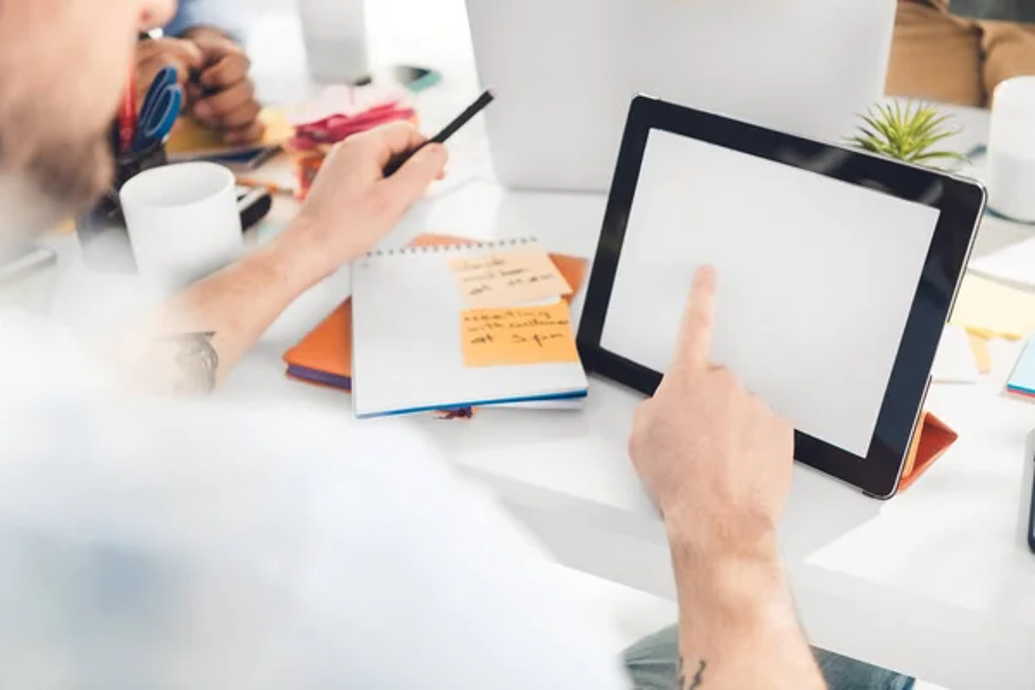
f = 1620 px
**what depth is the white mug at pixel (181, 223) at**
112.0 cm.

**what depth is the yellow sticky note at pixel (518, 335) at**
109.2 cm.

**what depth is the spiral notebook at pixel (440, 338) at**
109.5 cm.

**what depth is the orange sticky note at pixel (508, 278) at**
115.1 cm.

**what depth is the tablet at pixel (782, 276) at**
100.9 cm.

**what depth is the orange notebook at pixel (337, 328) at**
112.1 cm.

